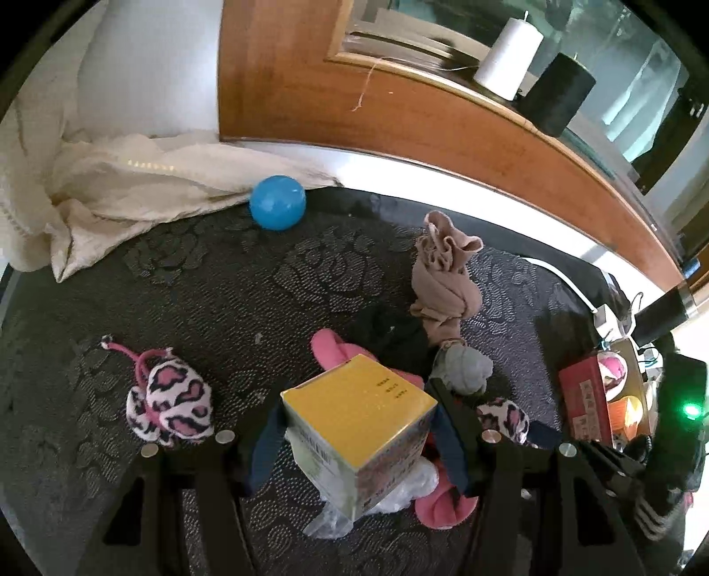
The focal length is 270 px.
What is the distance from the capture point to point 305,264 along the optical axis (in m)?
0.237

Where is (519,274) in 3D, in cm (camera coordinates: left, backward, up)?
(-20.9, -31.0, 4.9)

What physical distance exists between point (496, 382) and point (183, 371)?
0.264 metres

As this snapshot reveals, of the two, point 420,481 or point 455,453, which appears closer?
point 455,453

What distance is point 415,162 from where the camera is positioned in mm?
279

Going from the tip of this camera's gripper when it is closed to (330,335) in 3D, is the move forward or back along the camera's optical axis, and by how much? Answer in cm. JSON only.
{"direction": "forward", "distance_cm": 4.9}

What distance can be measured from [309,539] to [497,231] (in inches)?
16.17

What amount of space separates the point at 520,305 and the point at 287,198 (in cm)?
28.3

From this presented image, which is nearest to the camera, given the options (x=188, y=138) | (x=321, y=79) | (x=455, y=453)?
(x=455, y=453)

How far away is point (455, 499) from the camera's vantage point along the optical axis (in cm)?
15.8

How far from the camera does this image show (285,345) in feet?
0.669

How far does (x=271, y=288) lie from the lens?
0.220 m

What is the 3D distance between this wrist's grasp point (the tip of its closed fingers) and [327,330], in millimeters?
62

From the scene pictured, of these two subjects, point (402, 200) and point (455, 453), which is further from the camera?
point (402, 200)

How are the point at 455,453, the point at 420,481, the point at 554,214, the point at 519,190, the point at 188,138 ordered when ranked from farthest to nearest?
the point at 554,214 > the point at 519,190 > the point at 188,138 > the point at 420,481 > the point at 455,453

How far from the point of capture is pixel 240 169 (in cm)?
22.6

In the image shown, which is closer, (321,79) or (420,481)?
(420,481)

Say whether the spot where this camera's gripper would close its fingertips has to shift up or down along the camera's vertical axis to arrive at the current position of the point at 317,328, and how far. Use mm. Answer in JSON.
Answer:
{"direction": "up", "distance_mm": 21}

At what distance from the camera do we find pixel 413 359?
0.606ft

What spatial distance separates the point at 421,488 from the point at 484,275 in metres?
0.236

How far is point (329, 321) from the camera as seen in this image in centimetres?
22.2

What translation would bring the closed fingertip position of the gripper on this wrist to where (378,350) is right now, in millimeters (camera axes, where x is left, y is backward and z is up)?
(-13, -45, 9)

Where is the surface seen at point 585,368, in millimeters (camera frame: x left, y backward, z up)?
(-251, -220, -64)

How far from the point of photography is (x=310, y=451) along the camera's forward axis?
0.096m

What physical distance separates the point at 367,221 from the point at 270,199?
0.358 ft

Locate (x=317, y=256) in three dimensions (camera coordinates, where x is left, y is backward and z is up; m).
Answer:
(0.038, -0.245, 0.050)

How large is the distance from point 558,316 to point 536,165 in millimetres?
205
